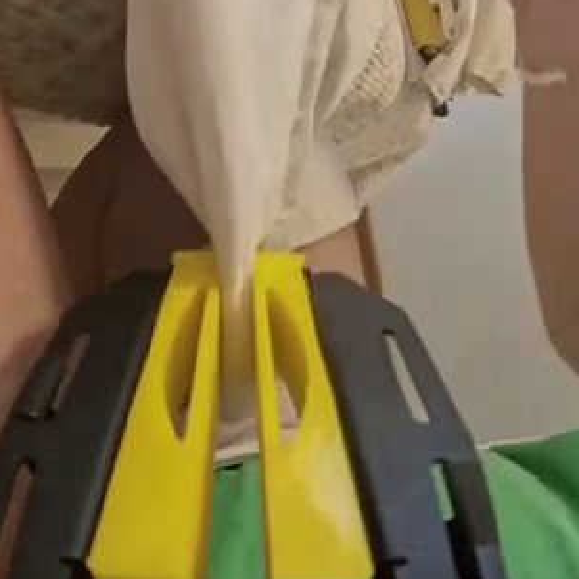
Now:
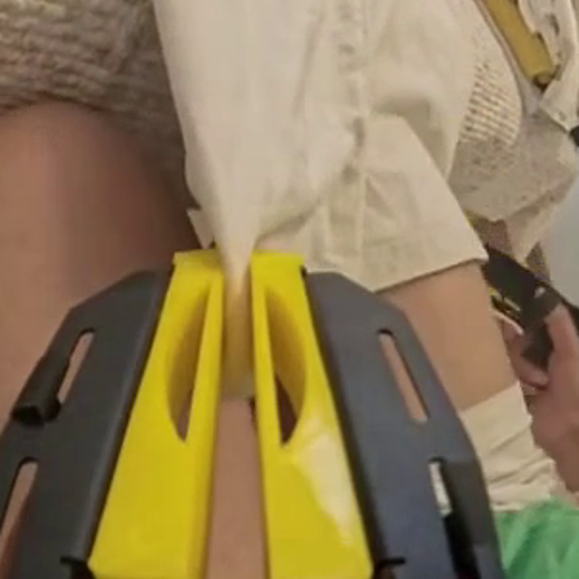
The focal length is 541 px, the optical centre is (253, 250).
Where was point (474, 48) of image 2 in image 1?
[381, 8]
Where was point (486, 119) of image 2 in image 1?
[374, 80]
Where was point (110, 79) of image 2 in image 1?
out of view
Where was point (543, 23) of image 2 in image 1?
out of view
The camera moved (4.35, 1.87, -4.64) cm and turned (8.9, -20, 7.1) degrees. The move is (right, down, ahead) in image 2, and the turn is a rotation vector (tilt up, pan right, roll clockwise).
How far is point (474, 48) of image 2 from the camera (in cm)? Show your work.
Same point in image 1: (381, 8)
Lens distortion: too large to triangulate
Depth ≈ 51.8 cm
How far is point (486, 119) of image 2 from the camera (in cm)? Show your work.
Same point in image 1: (374, 80)
Lens distortion: too large to triangulate
Depth ≈ 55.8 cm
